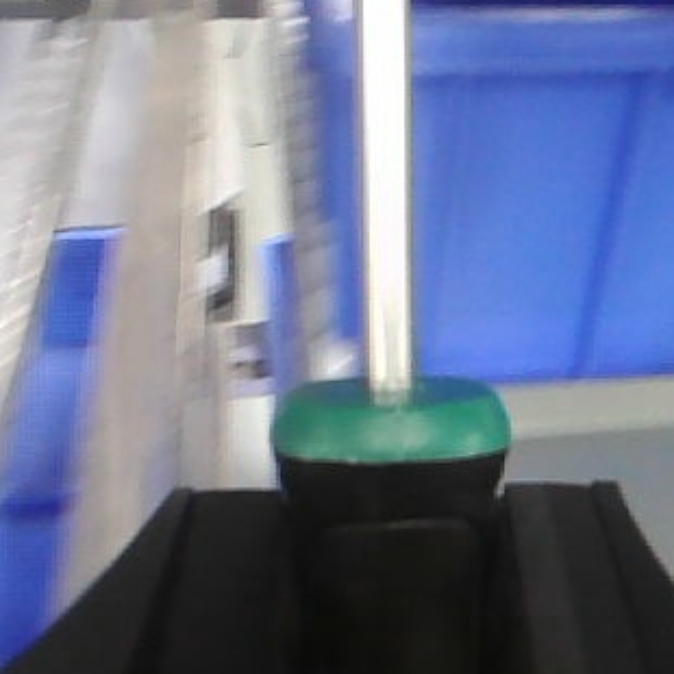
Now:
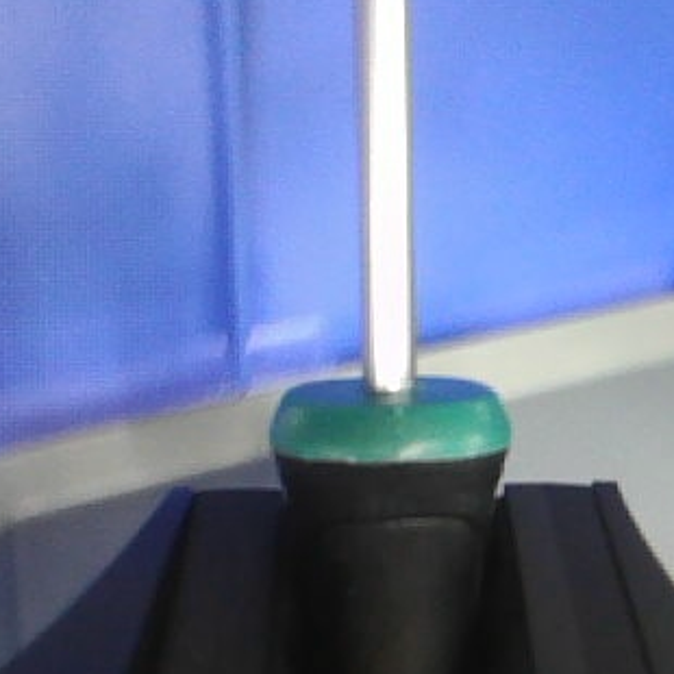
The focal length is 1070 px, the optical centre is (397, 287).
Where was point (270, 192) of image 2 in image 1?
[630, 246]
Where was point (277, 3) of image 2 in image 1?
[664, 130]
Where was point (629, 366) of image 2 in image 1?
out of view
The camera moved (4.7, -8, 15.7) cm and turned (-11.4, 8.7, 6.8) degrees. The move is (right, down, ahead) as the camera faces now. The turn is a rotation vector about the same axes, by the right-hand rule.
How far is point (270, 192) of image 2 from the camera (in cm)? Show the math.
Same point in image 1: (630, 246)
Lens distortion: small
Without the rotation = (630, 246) rotated by (11.4, -8.7, -6.8) degrees = (449, 13)
Shift in x = 449 - 270 = 179 px
Pixels from centre = 449 - 397 = 52 px
Depth = (focal length × move right - pixels from centre × move ahead) / shift = (1070 × 4.7 - 52 × 15.7) / 179 = (5029 - 816.4) / 179 = 4212.6 / 179 = 23.5 cm
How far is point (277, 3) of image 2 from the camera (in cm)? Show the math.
Same point in image 1: (664, 130)
Lens distortion: small
Without the rotation = (664, 130) rotated by (11.4, -8.7, -6.8) degrees = (472, -112)
Shift in x = 472 - 277 = 195 px
Pixels from centre = 472 - 397 = 75 px
Depth = (focal length × move right - pixels from centre × move ahead) / shift = (1070 × 4.7 - 75 × 15.7) / 195 = (5029 - 1177.5) / 195 = 3851.5 / 195 = 19.8 cm
